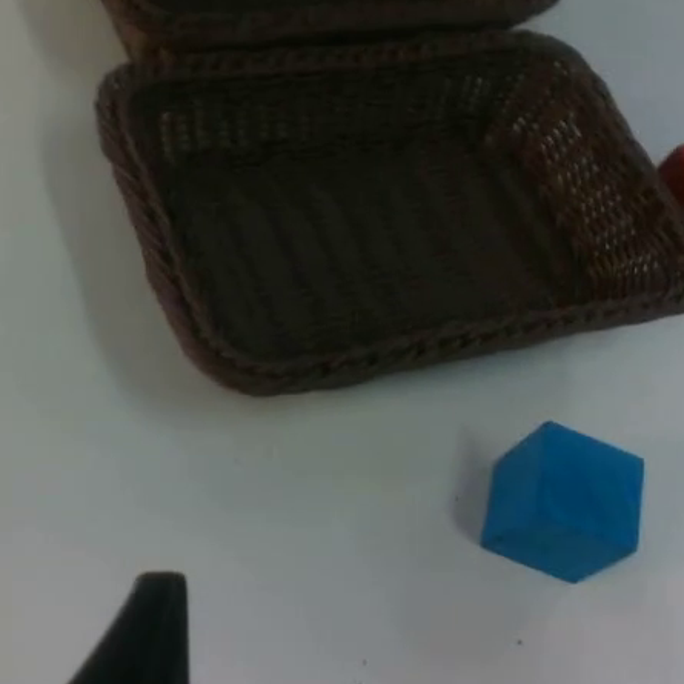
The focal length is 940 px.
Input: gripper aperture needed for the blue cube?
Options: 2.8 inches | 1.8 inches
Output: 2.8 inches
